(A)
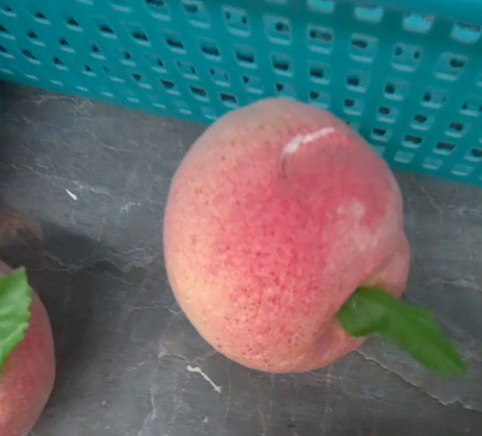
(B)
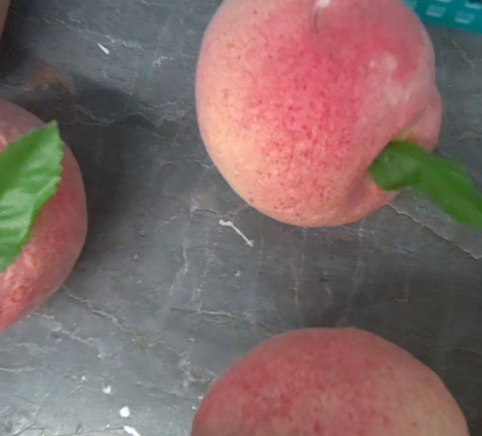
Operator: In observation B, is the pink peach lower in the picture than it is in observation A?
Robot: no
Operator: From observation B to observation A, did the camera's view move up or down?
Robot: up
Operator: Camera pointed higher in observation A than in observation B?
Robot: yes
